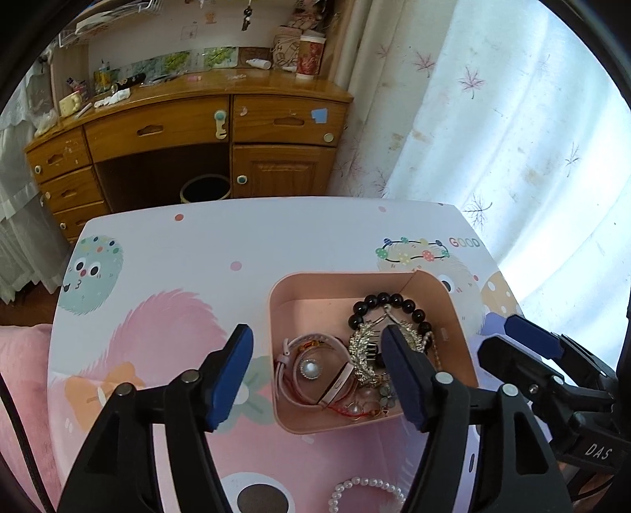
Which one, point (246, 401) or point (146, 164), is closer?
point (246, 401)

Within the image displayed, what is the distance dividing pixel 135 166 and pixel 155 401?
1.09m

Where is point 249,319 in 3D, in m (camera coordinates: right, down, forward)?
(-0.061, 0.049, 0.220)

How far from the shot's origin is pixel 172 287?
0.725 ft

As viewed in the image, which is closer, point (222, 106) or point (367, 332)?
point (367, 332)

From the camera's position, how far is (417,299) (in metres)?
0.25

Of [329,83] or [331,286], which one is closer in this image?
[331,286]

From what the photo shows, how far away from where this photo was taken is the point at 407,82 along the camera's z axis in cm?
37.6

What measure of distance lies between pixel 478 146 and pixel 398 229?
25.8cm

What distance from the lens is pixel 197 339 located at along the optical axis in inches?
7.76

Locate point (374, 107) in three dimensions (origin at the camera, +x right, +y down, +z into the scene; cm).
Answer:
(15.4, -41.1, 51.4)

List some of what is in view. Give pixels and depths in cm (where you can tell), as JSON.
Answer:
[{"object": "pink tray", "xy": [299, 292], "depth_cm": 22.6}, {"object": "wooden desk", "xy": [189, 130], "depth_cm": 54.6}, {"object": "pink-strapped watch", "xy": [311, 371], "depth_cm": 19.4}, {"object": "white curtain", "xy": [512, 138]}, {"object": "pearl bracelet", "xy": [366, 489]}, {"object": "worktop", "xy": [165, 252], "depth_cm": 24.3}]

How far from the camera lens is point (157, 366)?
0.17m

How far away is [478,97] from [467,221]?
25.6 centimetres

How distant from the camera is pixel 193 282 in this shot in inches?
9.06

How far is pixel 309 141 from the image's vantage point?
0.68m

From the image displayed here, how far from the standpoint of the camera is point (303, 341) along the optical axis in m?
0.20

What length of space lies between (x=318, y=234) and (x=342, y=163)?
1.757 feet
